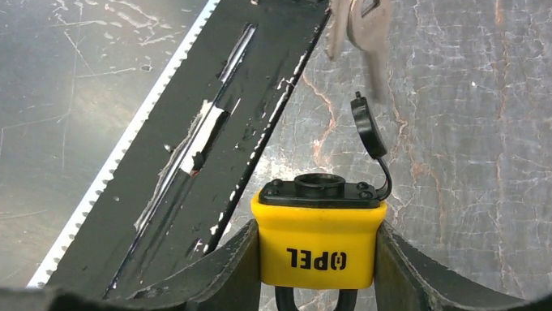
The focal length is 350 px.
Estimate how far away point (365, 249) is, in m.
0.127
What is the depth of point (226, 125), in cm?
33.2
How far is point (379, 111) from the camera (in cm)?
33.0
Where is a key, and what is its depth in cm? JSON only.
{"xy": [363, 15], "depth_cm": 10.0}
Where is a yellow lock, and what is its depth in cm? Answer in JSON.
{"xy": [318, 213], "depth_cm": 12.1}
